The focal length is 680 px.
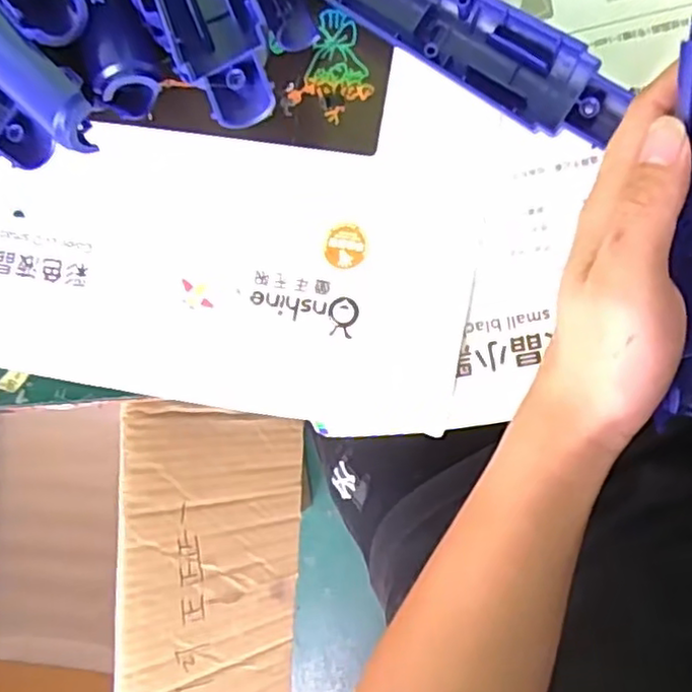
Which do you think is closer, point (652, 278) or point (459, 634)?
point (652, 278)

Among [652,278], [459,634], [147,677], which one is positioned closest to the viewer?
[652,278]

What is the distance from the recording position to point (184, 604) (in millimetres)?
509

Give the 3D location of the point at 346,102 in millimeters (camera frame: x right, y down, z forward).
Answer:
(1, -113, 328)

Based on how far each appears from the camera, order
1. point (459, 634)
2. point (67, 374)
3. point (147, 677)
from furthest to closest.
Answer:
point (147, 677) → point (67, 374) → point (459, 634)

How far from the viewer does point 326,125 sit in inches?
12.95

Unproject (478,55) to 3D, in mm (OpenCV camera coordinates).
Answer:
(59, -129, 310)

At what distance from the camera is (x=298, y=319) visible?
0.320 meters

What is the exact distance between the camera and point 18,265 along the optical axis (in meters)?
0.358

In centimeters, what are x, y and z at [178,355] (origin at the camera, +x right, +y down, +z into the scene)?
(-8.0, 0.5, 33.3)

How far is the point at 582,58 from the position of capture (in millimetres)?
289

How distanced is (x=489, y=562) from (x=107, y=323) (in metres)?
0.214

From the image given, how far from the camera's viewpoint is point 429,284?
0.311 metres

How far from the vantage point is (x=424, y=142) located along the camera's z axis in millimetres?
318

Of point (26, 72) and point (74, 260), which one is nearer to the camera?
point (26, 72)

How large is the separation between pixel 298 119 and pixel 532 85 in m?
0.108

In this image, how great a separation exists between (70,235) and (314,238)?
12.6cm

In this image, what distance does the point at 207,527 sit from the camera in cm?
52.9

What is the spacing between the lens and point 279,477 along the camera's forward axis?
1.935 feet

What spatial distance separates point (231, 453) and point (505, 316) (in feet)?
1.039

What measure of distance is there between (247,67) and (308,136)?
49 mm

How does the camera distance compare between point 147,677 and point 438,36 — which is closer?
point 438,36

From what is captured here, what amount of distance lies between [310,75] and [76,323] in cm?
16.5
